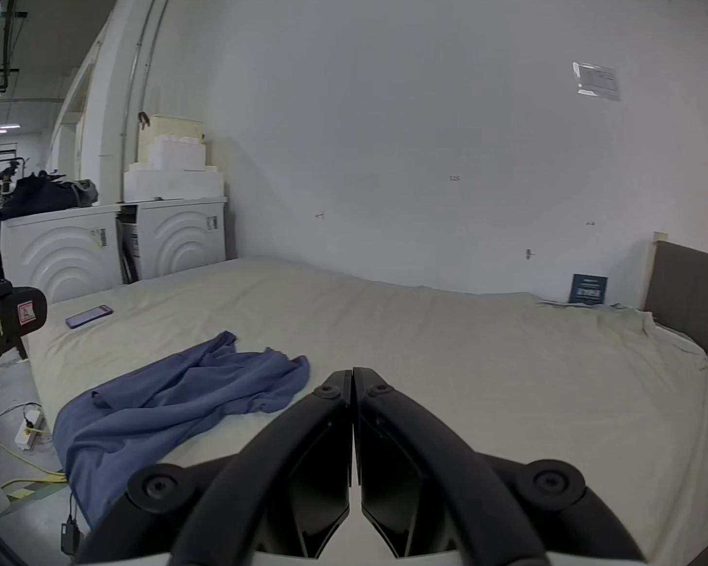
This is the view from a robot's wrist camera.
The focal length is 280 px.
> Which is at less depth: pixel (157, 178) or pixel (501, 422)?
Pixel (501, 422).
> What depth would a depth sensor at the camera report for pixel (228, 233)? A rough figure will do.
1667mm.
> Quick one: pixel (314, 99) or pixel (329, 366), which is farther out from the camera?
Pixel (314, 99).
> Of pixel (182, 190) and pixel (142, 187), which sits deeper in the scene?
Pixel (182, 190).
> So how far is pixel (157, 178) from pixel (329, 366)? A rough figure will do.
1225mm.
